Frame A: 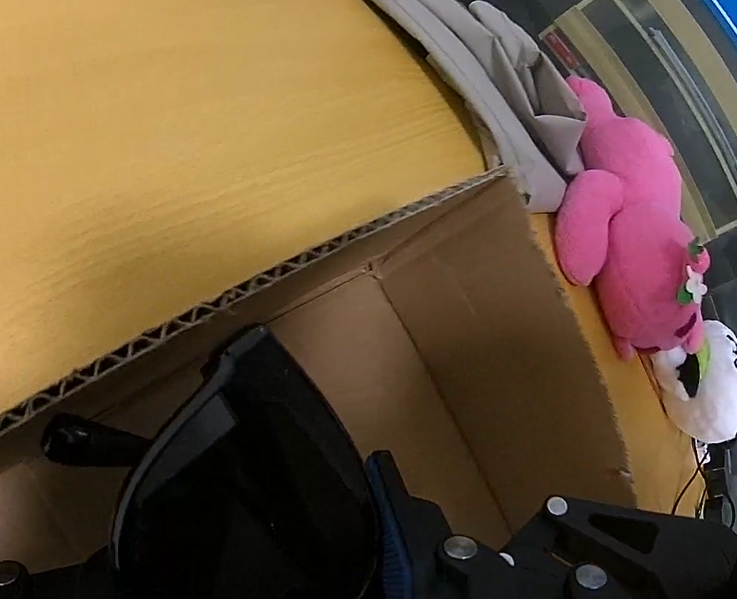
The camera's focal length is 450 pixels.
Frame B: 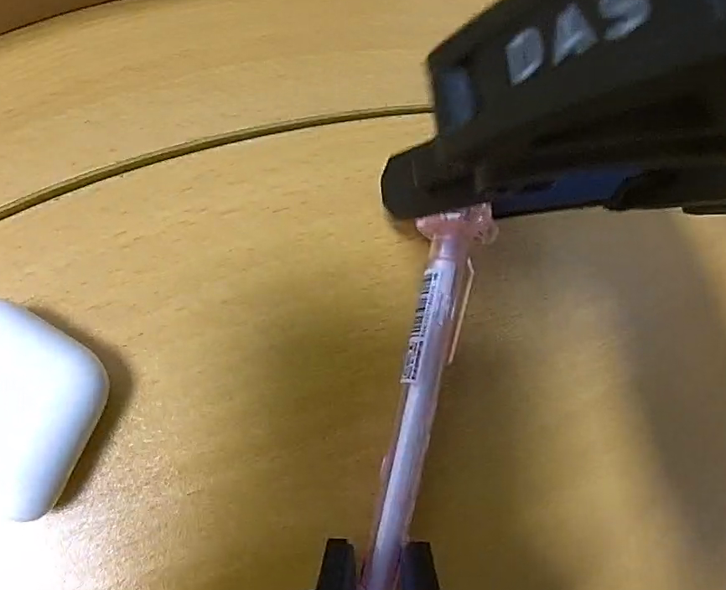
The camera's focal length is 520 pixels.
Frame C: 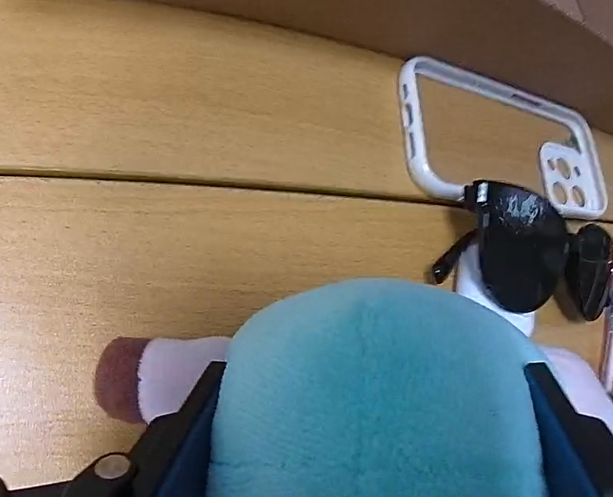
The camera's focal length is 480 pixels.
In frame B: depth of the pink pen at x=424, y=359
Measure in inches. about 5.1 inches
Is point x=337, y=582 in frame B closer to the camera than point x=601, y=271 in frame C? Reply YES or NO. YES
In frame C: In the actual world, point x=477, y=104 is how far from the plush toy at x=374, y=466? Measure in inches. about 8.5 inches
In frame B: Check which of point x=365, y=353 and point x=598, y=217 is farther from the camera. point x=598, y=217
